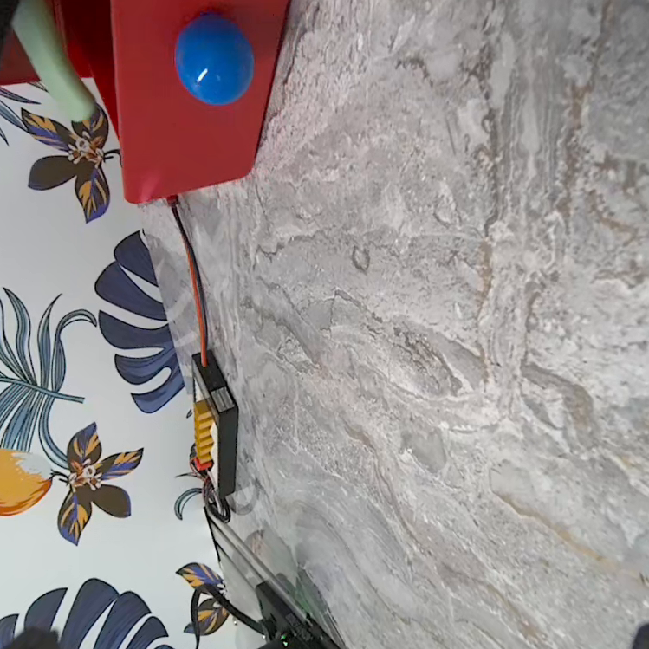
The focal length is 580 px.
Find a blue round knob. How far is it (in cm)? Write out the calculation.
Location: (214, 50)
Opposite edges: (183, 84), (244, 37)
Apparent size = sqrt((244 - 183)**2 + (84 - 37)**2) = 77 px
Physical size ~ 2.7 cm
Distance from the camera = focal length * physical size / apparent size = 580 * 2.7 / 77 = 20.3 cm
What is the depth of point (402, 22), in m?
0.184
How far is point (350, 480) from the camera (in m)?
0.318
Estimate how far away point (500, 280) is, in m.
0.176
